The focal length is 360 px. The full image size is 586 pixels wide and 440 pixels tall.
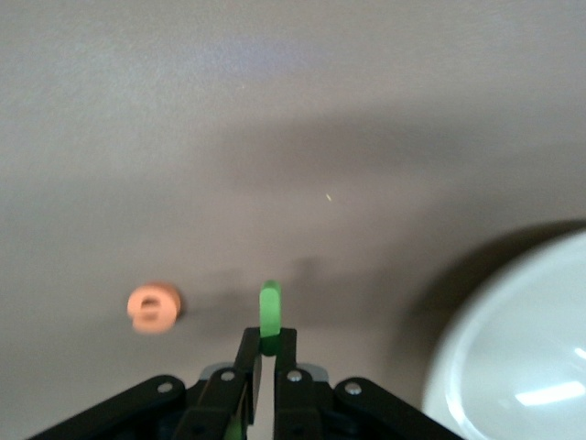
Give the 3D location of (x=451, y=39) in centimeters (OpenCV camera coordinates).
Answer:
(7.1, -8.2, 15.8)

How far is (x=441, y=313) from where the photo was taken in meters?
0.198

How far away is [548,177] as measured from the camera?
0.583 ft

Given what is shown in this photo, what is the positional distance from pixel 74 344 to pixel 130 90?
142 mm

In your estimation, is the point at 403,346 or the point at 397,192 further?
the point at 403,346

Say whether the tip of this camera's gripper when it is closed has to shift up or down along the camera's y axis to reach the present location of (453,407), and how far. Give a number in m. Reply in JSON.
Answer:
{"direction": "down", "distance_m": 0.049}

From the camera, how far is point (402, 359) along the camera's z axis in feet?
0.677

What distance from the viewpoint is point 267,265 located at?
187mm

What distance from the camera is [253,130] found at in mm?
167

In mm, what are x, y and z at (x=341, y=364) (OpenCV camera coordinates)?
(27, 83, 206)

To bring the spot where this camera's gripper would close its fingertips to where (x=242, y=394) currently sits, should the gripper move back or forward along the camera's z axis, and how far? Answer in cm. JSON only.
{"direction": "back", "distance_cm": 5.3}

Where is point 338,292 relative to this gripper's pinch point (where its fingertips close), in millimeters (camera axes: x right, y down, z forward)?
(34, -21, 29)

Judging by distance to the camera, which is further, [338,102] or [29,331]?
[29,331]

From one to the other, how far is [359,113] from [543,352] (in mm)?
174

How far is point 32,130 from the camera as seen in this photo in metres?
0.163

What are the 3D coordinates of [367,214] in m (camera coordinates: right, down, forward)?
(0.037, -0.004, 0.181)

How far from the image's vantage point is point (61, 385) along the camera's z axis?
205 mm

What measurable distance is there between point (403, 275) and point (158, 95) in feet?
0.496

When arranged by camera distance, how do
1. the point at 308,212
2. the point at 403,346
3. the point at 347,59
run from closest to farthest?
the point at 347,59, the point at 308,212, the point at 403,346

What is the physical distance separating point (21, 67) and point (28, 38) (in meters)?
0.013

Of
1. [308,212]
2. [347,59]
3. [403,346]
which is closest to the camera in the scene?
[347,59]

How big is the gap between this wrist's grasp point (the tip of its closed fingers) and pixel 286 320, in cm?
3.4

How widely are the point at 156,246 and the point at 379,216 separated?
116 mm

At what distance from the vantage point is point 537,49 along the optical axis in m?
0.161

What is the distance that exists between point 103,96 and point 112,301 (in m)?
0.105

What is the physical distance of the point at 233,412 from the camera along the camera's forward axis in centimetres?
9.8

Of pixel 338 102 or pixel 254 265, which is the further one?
pixel 254 265
